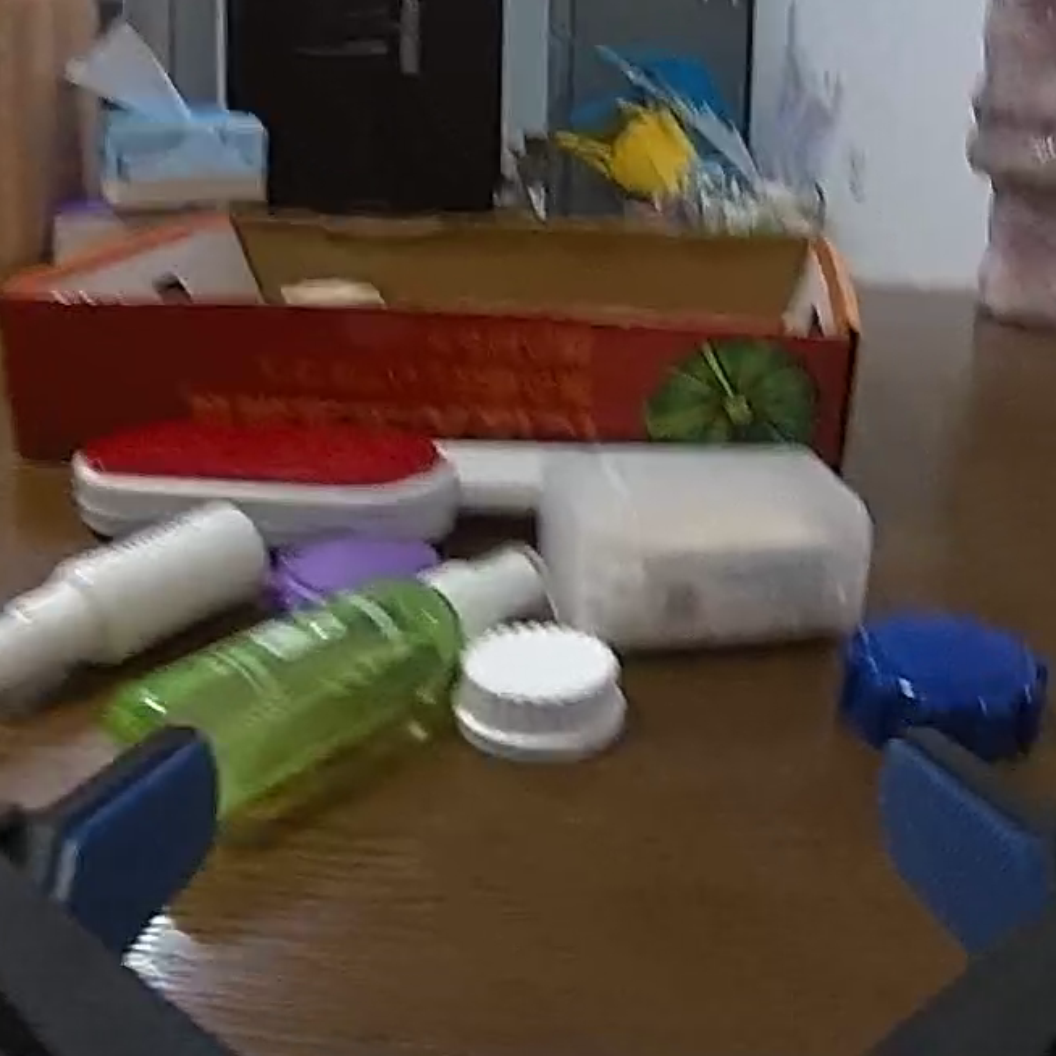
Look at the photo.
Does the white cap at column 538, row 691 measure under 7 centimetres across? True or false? True.
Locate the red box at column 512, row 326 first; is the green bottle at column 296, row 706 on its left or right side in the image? Left.
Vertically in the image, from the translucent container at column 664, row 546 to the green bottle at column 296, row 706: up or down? Down.
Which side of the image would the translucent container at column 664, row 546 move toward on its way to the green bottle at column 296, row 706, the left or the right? Left.
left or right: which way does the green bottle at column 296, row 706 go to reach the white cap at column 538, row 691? Right.
